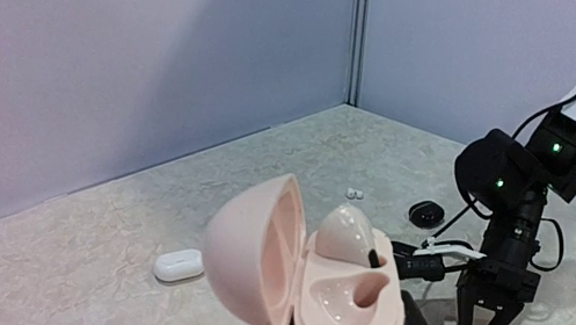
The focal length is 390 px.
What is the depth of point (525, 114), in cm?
84.0
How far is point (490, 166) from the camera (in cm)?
35.7
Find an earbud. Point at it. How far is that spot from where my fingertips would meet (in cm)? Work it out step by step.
Where the fingertips would meet: at (346, 309), depth ≈ 9.3 cm
Earbud: at (344, 238), depth ≈ 8.3 cm
Forward = object depth - fingertip depth = 8.3 - 9.3 = -1.0 cm
Right of the fingertips ≈ -0.1 cm
Down from the fingertips ≈ -2.4 cm
Straight-line distance = sqrt(forward^2 + right^2 + down^2) = sqrt((-1.0)^2 + (-0.1)^2 + (-2.4)^2) = 2.6 cm
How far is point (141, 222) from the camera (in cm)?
50.8
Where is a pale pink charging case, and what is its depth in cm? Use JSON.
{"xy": [264, 271], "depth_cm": 6.8}
